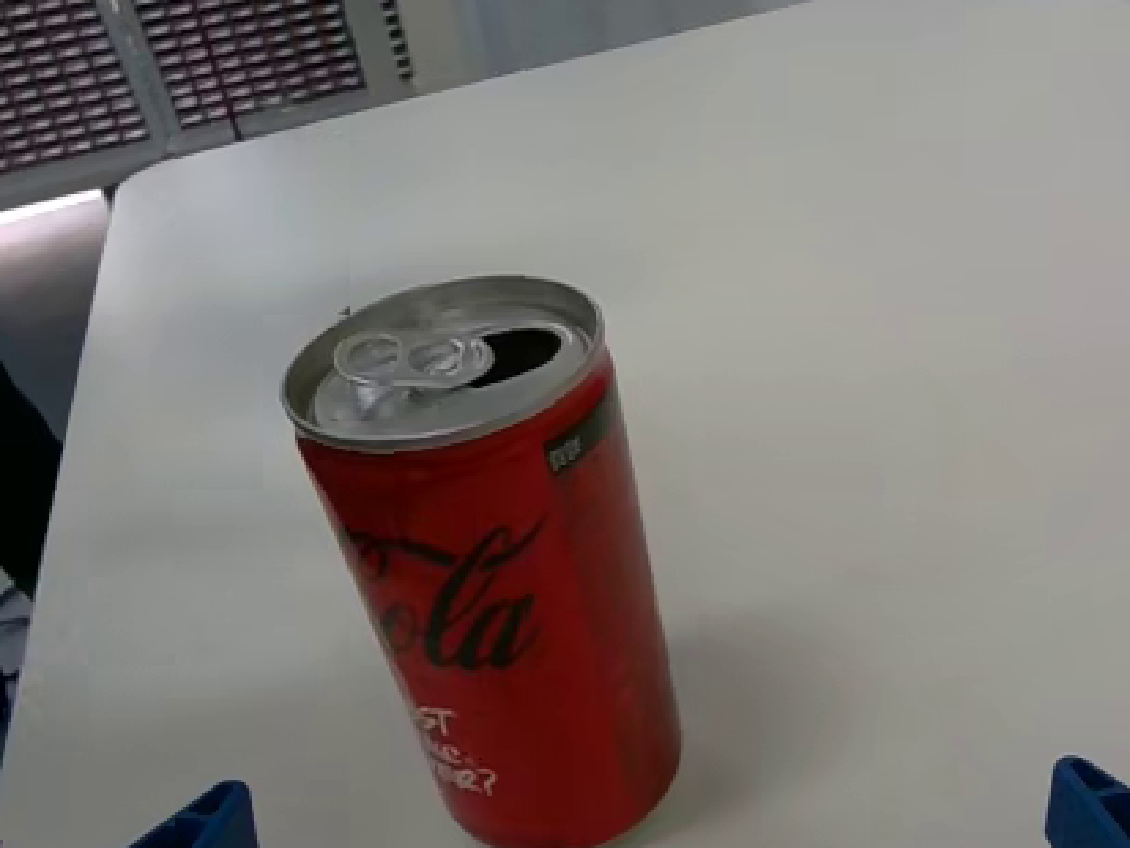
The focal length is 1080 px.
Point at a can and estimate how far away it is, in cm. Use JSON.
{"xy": [480, 480], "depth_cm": 15.6}
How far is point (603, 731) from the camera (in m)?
0.19
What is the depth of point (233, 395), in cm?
39.4
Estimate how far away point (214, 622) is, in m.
0.29
